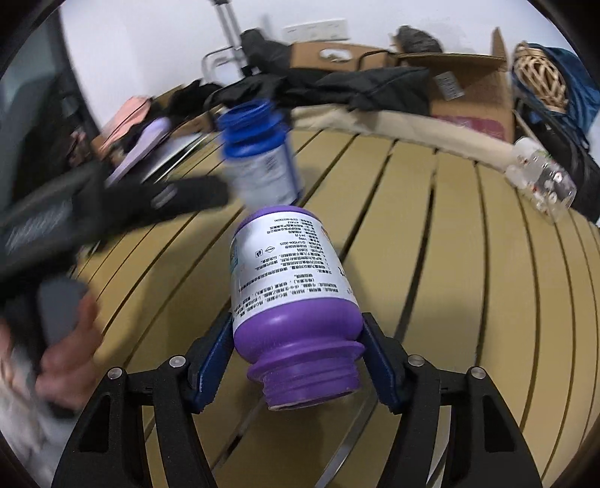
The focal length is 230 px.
### Quick check: how far is the spot at pixel <395, 161> from the purple open-necked bottle at <292, 297>? (in inches) Digits only.
9.1

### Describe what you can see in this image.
Your black gripper is holding an upside-down purple bottle with a white label over a slatted table, with a blue bottle, a clear bottle, a cardboard box and other clutter further back.

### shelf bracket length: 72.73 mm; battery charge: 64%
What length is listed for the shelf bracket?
The shelf bracket's length is listed as 72.73 mm.

### Could you work out the distance between the spot at pixel <335, 76> and the spot at pixel <216, 143>? (in inches) Digits only.
9.9

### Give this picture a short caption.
Gripper holding a purple bottle upside down

